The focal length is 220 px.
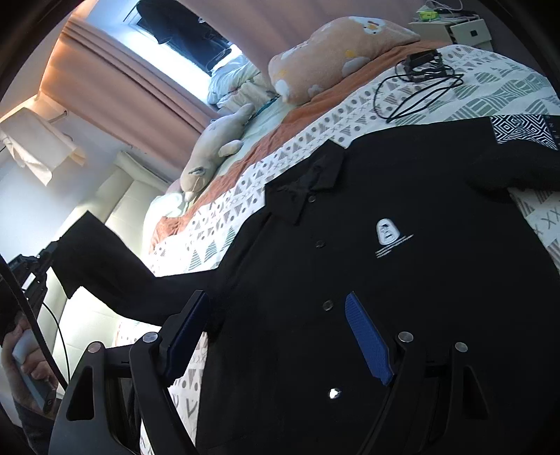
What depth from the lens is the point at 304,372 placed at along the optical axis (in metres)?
0.22

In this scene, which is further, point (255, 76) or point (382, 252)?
point (255, 76)

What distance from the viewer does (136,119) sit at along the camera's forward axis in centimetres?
115.5

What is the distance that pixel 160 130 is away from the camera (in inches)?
50.03

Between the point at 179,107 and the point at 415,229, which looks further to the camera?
the point at 179,107

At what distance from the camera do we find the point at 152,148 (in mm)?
1358

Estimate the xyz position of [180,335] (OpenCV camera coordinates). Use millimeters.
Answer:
(-40, 41, 79)

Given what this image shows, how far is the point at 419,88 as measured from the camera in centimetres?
30.1

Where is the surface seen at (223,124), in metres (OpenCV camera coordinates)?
(-0.276, -0.585, 1.044)

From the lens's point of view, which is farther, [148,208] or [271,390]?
[148,208]

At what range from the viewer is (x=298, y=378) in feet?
0.72

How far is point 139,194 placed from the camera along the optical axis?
1440 millimetres

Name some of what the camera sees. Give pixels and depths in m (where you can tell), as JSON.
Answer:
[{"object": "sleeve", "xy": [105, 266]}, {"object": "patterned white bedspread", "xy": [490, 80]}, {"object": "black short-sleeved polo shirt", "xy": [402, 280], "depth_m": 0.203}]

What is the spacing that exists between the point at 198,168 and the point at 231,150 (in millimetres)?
188

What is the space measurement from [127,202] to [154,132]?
536 mm

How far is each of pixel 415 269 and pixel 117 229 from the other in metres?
1.54

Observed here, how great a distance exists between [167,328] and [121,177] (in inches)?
71.24

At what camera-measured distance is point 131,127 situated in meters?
1.19
